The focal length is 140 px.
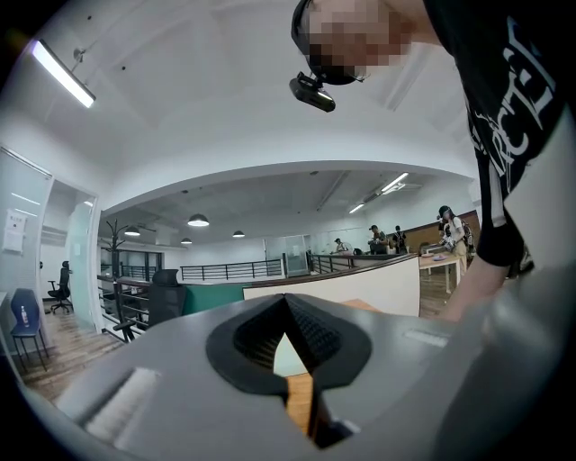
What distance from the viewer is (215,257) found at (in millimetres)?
5371

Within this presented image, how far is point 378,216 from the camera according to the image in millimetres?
5001

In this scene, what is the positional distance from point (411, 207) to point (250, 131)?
5287mm

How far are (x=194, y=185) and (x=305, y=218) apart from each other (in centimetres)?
432.4

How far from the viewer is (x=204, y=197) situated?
3.528 metres

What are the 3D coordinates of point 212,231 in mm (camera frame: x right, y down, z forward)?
(-3100, 74, 5210)

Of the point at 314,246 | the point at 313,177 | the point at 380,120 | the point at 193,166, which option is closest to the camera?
the point at 193,166

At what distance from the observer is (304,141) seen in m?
1.369

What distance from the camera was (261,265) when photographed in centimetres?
578.4

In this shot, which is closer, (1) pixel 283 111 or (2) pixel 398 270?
(2) pixel 398 270

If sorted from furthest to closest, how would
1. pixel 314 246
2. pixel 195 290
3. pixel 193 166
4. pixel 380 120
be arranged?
pixel 314 246 > pixel 380 120 > pixel 193 166 > pixel 195 290

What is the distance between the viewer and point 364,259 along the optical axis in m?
2.207

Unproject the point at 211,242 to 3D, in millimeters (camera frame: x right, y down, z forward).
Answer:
(-3226, 537, 5335)

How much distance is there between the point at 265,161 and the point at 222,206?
11.193ft

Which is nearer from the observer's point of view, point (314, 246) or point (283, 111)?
point (283, 111)

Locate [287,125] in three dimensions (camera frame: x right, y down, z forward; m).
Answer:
(-0.003, -1.260, 1.402)

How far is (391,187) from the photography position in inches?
140.84

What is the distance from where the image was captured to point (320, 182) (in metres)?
3.715

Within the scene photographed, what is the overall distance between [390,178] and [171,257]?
9162 mm

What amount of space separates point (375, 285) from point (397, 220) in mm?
4545

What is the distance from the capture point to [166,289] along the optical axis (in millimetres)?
1034

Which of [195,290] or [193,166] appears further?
[193,166]

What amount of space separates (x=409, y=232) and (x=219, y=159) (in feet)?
18.936
